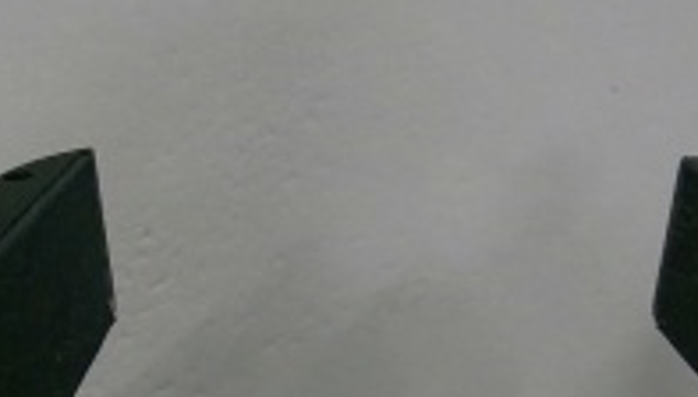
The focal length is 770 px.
- Is it more than 0.3m from the camera to the point at (462,271)?
- No.
- Is it more than 0.097m from the camera to the point at (288,225)?
- Yes.
- Is it more than 0.3m from the camera to the point at (143,171)?
- No.
- Is it more than 0.07m from the camera to the point at (508,331)?
- Yes.
- Is it more than 0.19m from the camera to the point at (572,12)?
- No.
- Is it more than 0.28m from the camera to the point at (8,111)?
- No.
- I need to know if the point at (76,292) is closer than 0.043m to the camera.
- No.
- Estimate, in the real 3D scene, the distance from the point at (462,271) to the point at (288,225).
- Approx. 0.032m.
